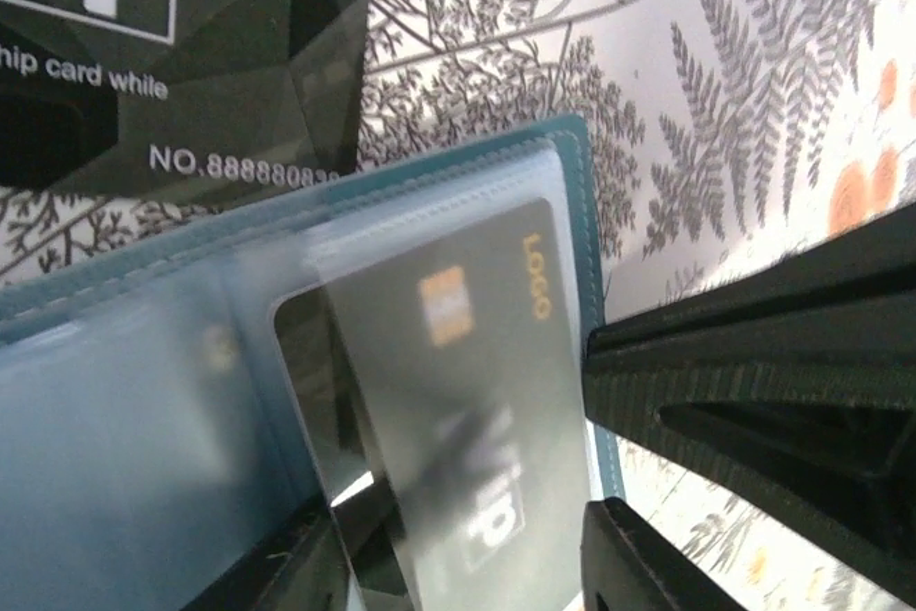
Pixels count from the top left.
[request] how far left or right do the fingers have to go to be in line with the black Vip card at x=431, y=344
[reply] Left 0.2 in
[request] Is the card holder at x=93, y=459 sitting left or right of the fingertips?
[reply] Left
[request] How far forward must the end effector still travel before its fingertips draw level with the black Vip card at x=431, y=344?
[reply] Approximately 0.4 in
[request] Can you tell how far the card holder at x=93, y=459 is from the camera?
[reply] Approximately 2.9 in
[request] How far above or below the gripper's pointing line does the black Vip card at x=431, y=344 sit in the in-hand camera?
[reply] Up 1.1 in
